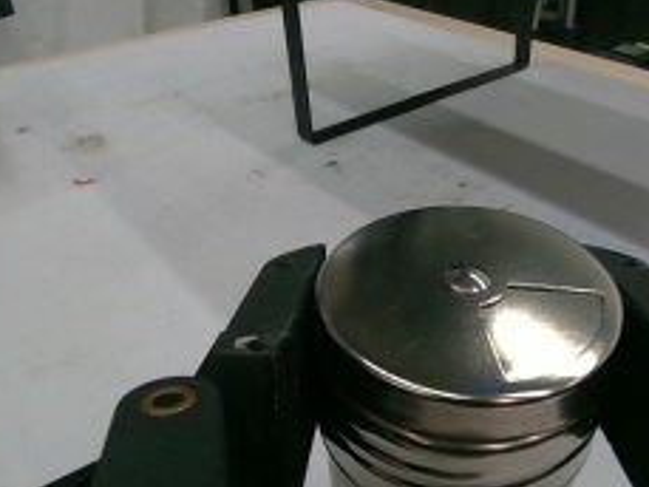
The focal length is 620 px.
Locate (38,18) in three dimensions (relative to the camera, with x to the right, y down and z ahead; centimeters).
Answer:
(-70.1, -55.7, 161.9)

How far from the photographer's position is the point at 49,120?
430mm

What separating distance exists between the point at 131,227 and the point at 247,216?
2.20 inches

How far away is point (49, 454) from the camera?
205mm

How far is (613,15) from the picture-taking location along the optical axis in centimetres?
216.3

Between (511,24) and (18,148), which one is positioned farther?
(511,24)

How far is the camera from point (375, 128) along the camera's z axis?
0.39 meters

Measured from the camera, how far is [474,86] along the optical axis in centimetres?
44.0

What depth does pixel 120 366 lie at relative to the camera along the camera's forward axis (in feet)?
0.77

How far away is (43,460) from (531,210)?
0.763 feet

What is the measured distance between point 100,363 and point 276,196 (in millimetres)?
128

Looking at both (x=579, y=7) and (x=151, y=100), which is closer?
(x=151, y=100)

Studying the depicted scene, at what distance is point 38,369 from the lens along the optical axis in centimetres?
23.7

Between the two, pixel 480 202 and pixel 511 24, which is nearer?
pixel 480 202

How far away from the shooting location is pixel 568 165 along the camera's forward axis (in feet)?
1.11

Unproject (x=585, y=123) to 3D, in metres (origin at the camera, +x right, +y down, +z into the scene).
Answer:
(0.169, -0.078, 0.383)

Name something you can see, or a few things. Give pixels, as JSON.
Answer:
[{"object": "upright shiny can", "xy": [460, 358]}]

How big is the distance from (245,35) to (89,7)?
4.169 ft
